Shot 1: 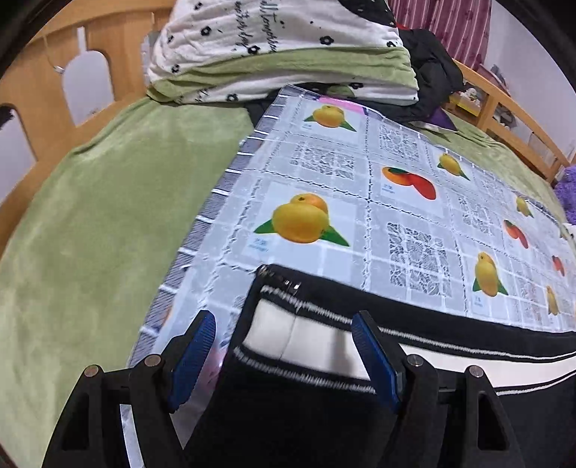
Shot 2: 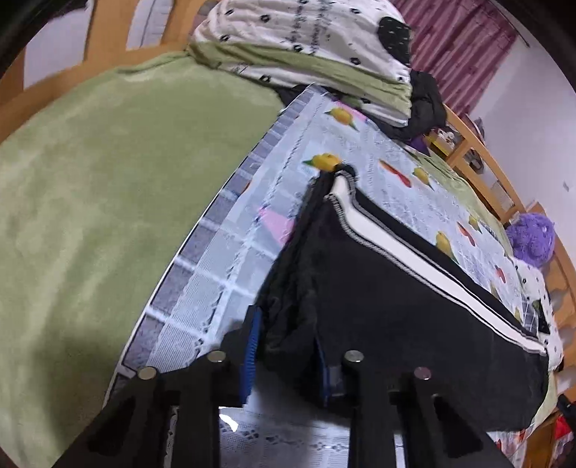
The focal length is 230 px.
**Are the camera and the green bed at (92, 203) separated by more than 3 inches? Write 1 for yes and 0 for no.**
1

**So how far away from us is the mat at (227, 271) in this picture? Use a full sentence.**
Seen from the camera, the mat at (227, 271) lies at a depth of 5.8 inches.

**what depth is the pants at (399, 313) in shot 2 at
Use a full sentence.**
The pants at (399, 313) in shot 2 lies at roughly 6.8 inches from the camera.

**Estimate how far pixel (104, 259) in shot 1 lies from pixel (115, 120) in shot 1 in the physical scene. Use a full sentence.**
The actual distance between pixel (115, 120) in shot 1 and pixel (104, 259) in shot 1 is close to 16.4 inches.

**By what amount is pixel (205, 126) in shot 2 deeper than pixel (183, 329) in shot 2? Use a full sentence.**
The extra depth of pixel (205, 126) in shot 2 over pixel (183, 329) in shot 2 is 5.9 inches.

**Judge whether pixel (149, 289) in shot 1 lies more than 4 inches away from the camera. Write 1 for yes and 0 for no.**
1

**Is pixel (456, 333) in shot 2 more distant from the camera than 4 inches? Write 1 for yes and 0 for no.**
1

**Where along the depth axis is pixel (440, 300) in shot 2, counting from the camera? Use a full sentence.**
Pixel (440, 300) in shot 2 lies at roughly 8.2 inches from the camera.

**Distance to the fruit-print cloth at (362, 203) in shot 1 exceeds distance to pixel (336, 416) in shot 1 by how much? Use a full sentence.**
The fruit-print cloth at (362, 203) in shot 1 is more remote from the camera than pixel (336, 416) in shot 1 by 5.3 inches.

